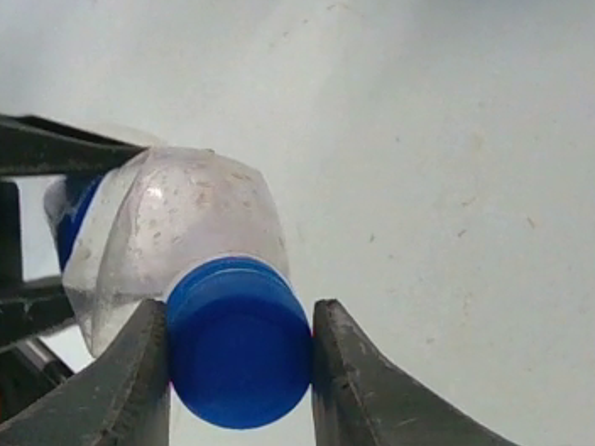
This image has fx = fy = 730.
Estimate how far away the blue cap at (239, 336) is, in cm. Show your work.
Physical size ≈ 3.2 cm
Edges: (234, 257), (245, 427)
Size in the image = √((245 - 234)² + (427 - 257)²) = 170 px
Distance = focal length · physical size / size in the image = 730 · 3.2 / 170 = 13.7 cm
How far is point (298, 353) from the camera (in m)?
0.132
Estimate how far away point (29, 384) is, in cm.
51.9
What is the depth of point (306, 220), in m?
0.454
